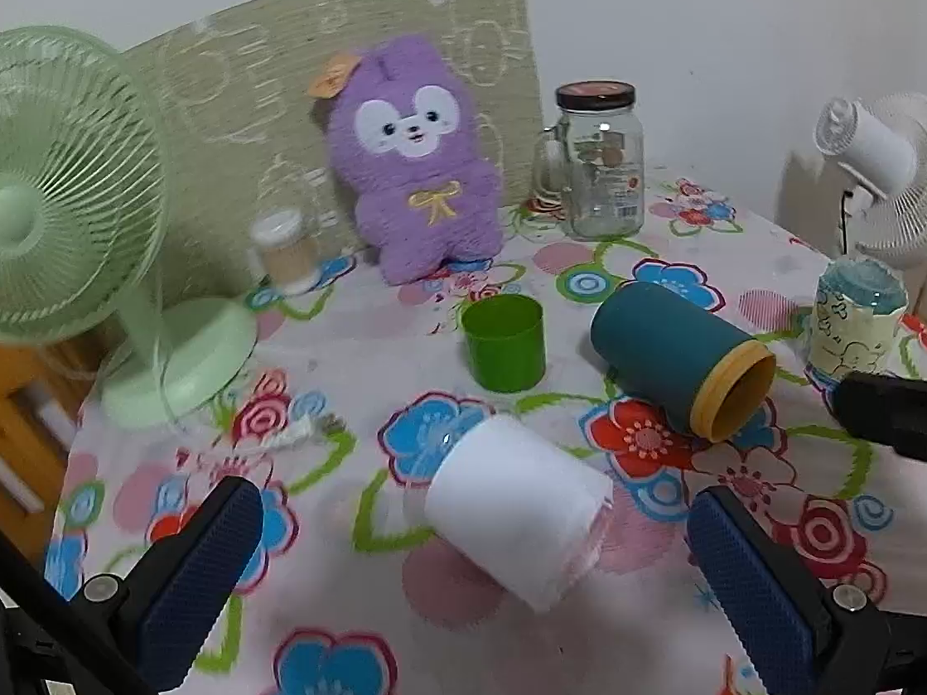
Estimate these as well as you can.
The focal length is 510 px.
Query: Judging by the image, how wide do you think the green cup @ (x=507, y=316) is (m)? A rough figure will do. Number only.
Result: 0.05
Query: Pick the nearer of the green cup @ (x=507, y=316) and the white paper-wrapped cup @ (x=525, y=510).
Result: white paper-wrapped cup
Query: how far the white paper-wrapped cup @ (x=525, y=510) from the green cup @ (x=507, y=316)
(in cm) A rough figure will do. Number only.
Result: 17
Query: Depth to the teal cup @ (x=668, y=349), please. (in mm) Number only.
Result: 269
